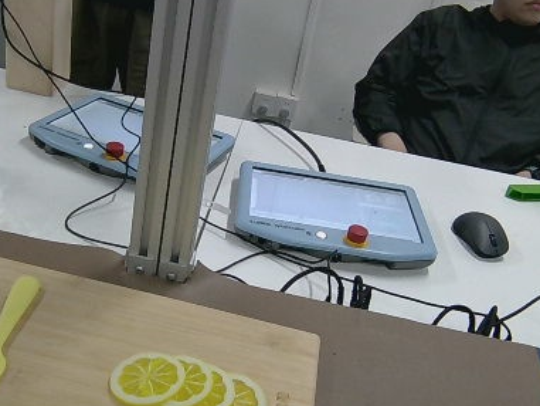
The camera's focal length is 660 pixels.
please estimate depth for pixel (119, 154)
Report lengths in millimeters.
1031 mm
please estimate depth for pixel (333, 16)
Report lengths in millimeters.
2484 mm
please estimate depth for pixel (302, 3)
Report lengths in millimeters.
2471 mm
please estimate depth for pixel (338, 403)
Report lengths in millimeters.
565 mm
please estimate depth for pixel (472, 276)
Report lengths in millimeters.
991 mm
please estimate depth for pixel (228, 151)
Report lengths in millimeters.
1154 mm
